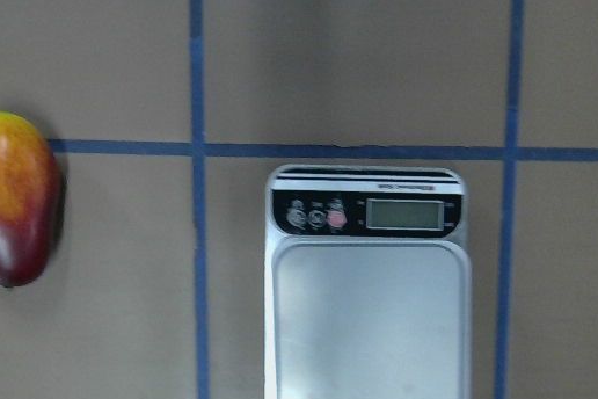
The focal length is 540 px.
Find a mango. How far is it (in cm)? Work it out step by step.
Location: (11, 212)
Opposite edges: (1, 285), (23, 118)
Size in the image = sqrt((23 - 1)^2 + (285 - 118)^2) = 168 px
Physical size: about 12.5 cm
Distance from the camera = focal length * physical size / size in the image = 540 * 12.5 / 168 = 40.2 cm
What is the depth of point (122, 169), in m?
0.419
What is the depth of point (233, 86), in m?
0.408
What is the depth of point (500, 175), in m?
0.420
